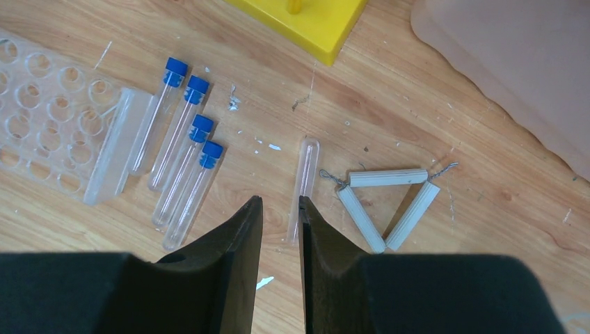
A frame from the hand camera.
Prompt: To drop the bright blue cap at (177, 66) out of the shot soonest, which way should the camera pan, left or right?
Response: Right

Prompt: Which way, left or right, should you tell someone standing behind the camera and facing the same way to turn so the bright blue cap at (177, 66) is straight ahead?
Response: Left

